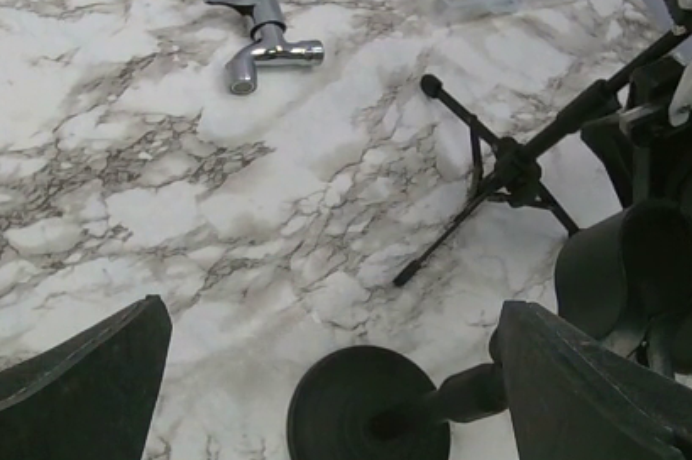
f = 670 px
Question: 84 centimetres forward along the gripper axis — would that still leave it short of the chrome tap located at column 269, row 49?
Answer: No

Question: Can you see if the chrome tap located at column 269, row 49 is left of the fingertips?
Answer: Yes

